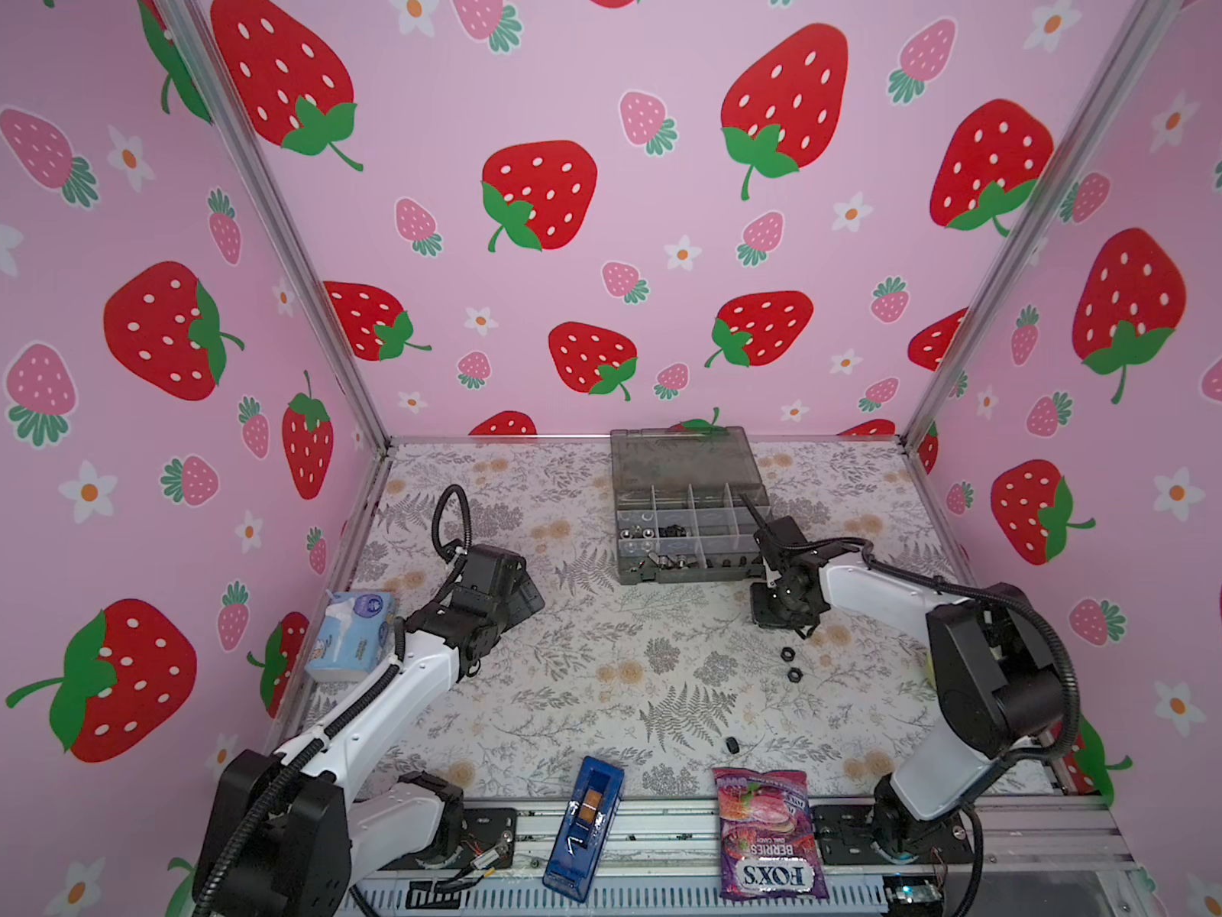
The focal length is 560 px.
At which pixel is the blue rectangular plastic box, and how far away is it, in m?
(592, 805), 0.714 m
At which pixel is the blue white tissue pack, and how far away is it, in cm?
(348, 639), 86.7 cm
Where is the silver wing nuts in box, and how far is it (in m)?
(665, 563), 1.020 m
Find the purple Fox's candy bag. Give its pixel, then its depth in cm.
(765, 834), 73.5 cm
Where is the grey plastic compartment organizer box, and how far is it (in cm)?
(687, 500), 112.3 cm
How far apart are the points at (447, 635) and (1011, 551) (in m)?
0.927
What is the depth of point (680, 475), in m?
1.169
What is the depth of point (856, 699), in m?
0.881
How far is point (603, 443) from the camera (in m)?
1.229
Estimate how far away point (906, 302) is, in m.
1.025
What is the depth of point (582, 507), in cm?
112.3
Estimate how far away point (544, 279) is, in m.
0.985
